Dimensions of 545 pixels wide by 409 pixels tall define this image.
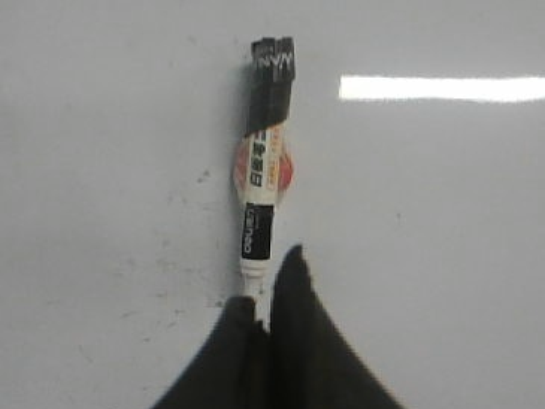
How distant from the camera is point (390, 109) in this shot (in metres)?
0.36

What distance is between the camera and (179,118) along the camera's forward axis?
1.211ft

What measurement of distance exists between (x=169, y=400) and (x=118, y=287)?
30.0 cm

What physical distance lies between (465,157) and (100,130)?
185 millimetres

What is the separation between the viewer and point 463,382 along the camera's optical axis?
15.11 inches

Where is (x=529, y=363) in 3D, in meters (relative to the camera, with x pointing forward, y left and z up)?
(0.381, -0.132, -0.082)

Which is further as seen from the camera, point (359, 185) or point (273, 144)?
point (359, 185)

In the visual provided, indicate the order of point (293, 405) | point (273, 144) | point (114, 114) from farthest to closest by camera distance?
point (114, 114), point (273, 144), point (293, 405)

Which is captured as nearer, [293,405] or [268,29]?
[293,405]

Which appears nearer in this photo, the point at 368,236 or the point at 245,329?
the point at 245,329

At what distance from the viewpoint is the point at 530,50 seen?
35.8cm

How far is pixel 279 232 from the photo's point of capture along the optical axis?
376mm

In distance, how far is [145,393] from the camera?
39.0 centimetres

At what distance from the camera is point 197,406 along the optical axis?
89 millimetres

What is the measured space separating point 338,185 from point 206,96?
8.1 cm

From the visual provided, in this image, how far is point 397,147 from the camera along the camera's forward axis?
0.37m

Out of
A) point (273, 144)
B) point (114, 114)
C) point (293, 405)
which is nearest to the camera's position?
point (293, 405)

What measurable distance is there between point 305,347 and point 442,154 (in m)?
0.28

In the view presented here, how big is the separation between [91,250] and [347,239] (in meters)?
0.13

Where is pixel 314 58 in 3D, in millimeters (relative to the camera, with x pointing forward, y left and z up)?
(362, -21, 73)

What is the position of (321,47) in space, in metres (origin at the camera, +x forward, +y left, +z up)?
(0.361, -0.025, 0.078)

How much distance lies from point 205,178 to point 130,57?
0.233ft

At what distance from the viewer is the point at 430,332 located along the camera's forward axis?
1.250 feet
